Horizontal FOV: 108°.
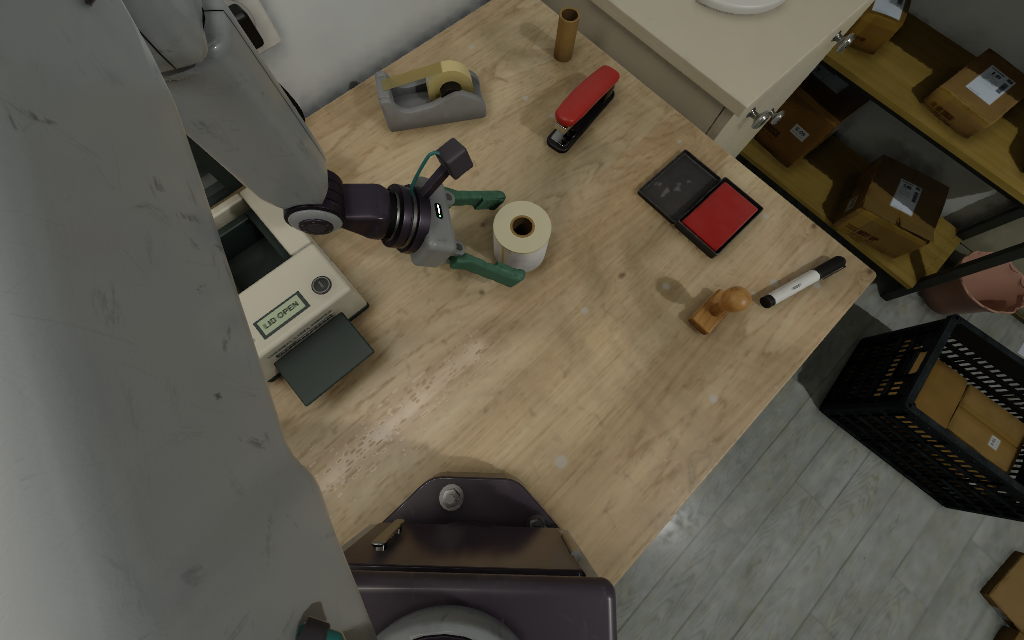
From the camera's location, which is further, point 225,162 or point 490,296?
point 490,296

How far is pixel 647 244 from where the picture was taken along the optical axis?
21.10 inches

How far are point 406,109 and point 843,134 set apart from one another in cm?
186.0

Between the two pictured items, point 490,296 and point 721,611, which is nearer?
point 490,296

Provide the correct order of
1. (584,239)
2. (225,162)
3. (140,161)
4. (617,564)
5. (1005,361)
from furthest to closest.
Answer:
(1005,361) → (584,239) → (617,564) → (225,162) → (140,161)

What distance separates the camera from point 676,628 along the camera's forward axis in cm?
116.5

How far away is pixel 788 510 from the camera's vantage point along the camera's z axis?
4.159 feet

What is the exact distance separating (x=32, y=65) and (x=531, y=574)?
30.2 centimetres

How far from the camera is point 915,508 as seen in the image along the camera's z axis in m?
1.284

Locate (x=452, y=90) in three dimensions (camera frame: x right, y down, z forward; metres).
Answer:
(-0.084, -0.323, 0.531)

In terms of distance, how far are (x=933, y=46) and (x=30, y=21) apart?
6.155ft

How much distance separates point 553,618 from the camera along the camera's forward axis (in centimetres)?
22.5

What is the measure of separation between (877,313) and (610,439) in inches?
65.38

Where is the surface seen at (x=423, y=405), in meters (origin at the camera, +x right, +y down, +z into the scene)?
(-0.109, 0.106, 0.465)

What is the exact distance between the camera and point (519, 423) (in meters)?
0.464

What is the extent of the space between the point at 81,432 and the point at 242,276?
516 mm

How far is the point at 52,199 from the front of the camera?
0.069m

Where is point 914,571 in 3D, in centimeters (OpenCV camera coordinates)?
(131.5, 82.1, 123.1)

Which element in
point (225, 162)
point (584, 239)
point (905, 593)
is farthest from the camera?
point (905, 593)

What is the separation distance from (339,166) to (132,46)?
0.487m

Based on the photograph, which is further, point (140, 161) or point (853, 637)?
point (853, 637)

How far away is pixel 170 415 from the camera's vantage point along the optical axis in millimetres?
78

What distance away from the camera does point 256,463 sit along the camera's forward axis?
99mm
